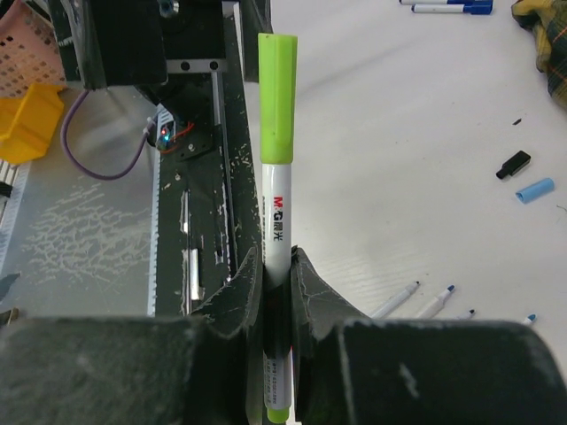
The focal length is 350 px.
**wondering how long the green cap at pixel 276,48 is
Roughly is fine. Say it as you would aloud.**
Four centimetres.

**Edge to edge, how wide is the green cap at pixel 276,48? Roughly is fine. Say it as you would aloud.**
One centimetre.

**Work out whether the white pen at pixel 399,298 or the green cap at pixel 276,48 is the more distant one.**
The white pen.

